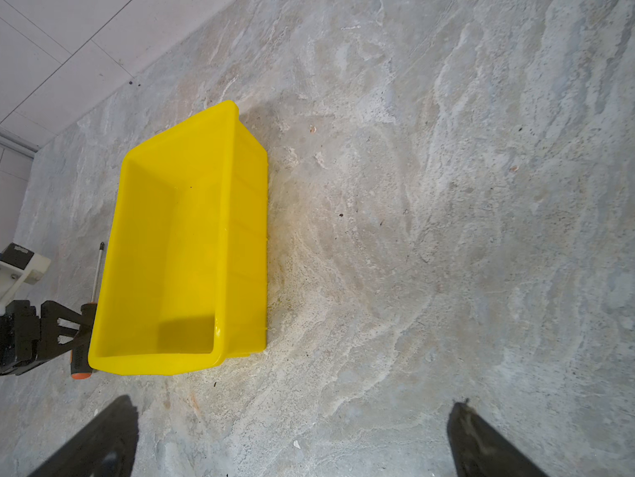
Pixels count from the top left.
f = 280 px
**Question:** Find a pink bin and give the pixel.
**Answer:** not in view

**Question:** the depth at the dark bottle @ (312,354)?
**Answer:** no dark bottle in view

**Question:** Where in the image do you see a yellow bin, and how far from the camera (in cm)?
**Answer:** (249,232), 27.9 cm

